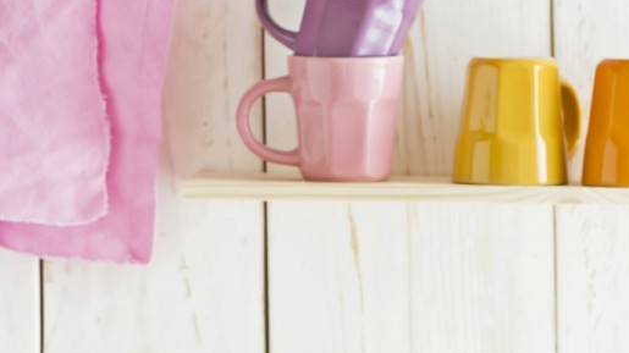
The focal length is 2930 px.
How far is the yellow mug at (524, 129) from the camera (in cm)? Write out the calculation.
Endpoints: (459, 125), (581, 124)
Physical size ≈ 8.9 cm
Apparent size = √((581 − 459)² + (125 − 124)²) = 122 px
Distance = focal length × physical size / apparent size = 2930 × 8.9 / 122 = 213.7 cm
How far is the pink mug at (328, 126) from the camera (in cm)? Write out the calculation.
Endpoints: (235, 118), (397, 118)
Physical size ≈ 11.8 cm
Apparent size = 397 − 235 = 162 px
Distance = focal length × physical size / apparent size = 2930 × 11.8 / 162 = 213.4 cm
